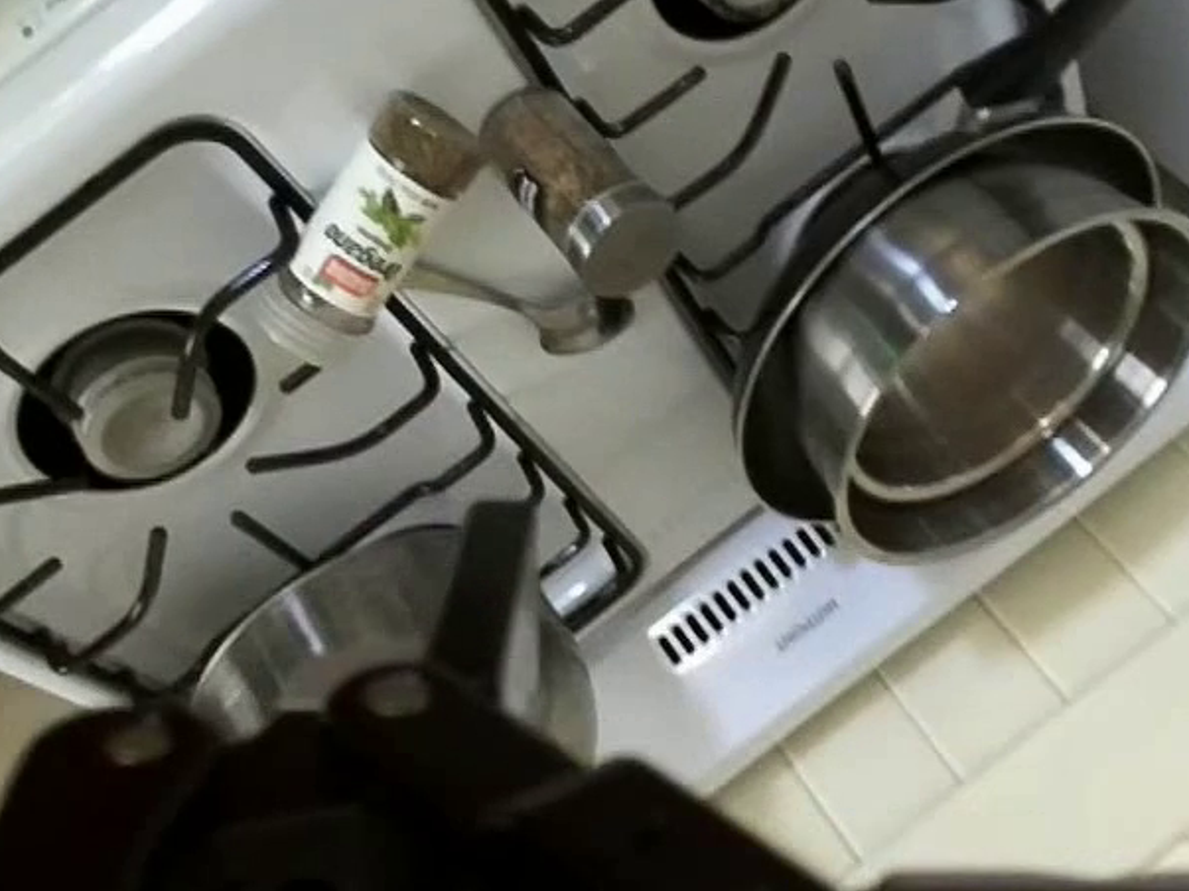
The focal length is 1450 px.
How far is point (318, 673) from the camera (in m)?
0.65
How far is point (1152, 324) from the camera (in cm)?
71.2
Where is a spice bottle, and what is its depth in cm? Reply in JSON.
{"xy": [367, 229], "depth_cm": 57.5}
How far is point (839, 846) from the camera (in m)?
0.91
